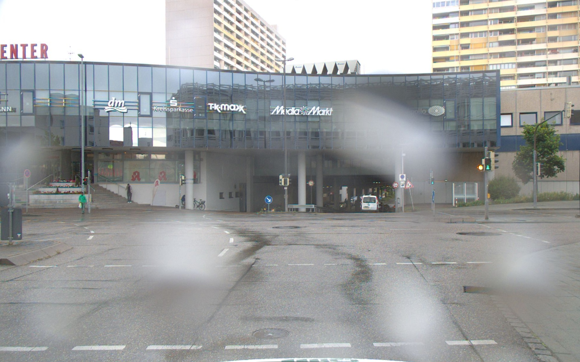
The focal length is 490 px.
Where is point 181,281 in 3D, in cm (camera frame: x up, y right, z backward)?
(-156, -178, -769)

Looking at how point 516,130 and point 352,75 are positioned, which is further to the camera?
point 516,130

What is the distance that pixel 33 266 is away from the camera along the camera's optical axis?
926 centimetres

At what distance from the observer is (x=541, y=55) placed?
6.69 meters

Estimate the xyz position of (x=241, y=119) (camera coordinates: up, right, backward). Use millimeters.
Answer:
(5249, -5041, -46173)

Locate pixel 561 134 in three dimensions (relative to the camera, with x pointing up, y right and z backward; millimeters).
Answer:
(4338, 27911, -51005)

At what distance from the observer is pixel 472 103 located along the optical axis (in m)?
46.7

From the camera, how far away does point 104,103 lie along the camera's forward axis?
139 feet

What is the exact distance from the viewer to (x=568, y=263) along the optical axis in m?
8.97

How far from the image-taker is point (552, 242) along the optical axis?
12.6 m

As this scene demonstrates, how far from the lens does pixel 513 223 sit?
19.9 m

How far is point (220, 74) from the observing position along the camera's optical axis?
45.0 meters

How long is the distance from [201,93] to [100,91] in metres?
8.52

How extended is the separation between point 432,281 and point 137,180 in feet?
143

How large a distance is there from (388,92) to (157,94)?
71.3ft

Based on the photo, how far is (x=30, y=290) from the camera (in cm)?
698

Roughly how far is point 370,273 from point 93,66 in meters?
39.7

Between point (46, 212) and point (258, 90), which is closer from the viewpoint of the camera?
point (46, 212)

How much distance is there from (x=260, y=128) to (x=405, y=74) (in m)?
15.0

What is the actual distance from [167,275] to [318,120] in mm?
40022

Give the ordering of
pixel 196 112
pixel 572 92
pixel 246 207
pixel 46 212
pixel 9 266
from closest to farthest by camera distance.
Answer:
pixel 9 266 < pixel 46 212 < pixel 196 112 < pixel 572 92 < pixel 246 207

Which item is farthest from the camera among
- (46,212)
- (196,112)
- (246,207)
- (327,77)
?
(246,207)

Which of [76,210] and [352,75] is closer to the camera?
[76,210]
